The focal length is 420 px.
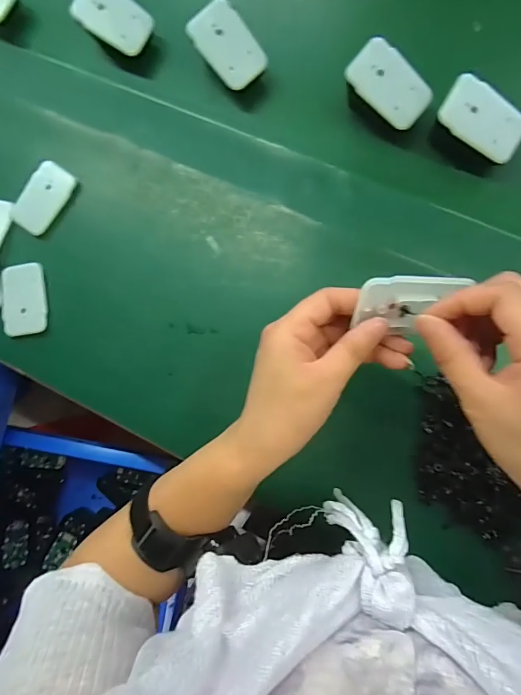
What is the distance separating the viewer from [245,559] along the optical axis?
272 mm

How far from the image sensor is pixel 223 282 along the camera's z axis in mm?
386

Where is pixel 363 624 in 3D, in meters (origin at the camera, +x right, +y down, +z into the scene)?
(0.052, 0.139, 0.203)

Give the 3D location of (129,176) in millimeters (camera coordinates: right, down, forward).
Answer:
(-127, -164, 410)

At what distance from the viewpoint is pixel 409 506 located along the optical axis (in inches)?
13.50

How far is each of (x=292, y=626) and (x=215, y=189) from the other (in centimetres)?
34.9

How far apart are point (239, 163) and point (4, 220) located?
0.787ft

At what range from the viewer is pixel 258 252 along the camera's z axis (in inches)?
15.08

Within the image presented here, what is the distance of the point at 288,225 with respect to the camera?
378 mm

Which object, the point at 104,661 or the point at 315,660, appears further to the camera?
the point at 104,661

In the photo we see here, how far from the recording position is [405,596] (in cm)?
19.9

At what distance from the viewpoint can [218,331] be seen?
1.267 feet

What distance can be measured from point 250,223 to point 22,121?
0.28m

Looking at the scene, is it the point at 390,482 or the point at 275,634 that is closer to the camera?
the point at 275,634

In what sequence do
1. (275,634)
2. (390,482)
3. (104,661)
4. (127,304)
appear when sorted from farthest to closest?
(127,304), (390,482), (104,661), (275,634)

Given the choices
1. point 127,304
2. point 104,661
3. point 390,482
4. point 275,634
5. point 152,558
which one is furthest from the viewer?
point 127,304

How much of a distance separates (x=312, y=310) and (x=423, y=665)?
7.30 inches

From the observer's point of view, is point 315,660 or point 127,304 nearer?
point 315,660

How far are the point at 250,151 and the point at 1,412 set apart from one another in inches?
17.11

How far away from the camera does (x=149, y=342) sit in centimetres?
39.2

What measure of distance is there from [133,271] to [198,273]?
0.06m

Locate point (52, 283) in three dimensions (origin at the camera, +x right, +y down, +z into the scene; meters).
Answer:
(-0.202, -0.062, 0.408)

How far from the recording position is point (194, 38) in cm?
37.4
